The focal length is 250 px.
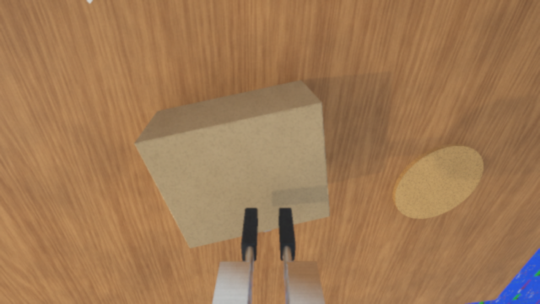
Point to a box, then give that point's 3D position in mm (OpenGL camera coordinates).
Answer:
(239, 160), at (-18, -5, -145)

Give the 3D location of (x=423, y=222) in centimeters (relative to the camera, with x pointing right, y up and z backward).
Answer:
(16.8, -7.7, -27.2)

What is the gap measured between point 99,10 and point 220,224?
0.145 m

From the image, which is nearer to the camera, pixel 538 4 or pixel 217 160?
pixel 217 160

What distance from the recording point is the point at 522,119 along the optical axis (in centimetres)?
21.9

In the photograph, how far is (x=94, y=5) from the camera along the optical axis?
0.457ft

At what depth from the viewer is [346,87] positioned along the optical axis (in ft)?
0.599

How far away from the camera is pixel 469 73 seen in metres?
0.190

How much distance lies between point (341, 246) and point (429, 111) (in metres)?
0.162

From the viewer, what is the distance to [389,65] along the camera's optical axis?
0.178 m

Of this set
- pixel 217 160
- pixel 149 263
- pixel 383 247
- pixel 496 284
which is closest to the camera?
pixel 217 160

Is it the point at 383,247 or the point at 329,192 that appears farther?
the point at 383,247

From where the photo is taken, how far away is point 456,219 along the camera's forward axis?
277mm

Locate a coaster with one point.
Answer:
(438, 181)

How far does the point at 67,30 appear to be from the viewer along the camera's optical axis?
143 mm

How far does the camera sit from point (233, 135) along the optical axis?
13.6 cm

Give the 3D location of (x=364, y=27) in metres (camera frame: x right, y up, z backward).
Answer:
(0.062, 0.082, -0.163)

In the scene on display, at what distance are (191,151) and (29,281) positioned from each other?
0.247 metres

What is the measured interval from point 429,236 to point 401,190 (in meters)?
0.098
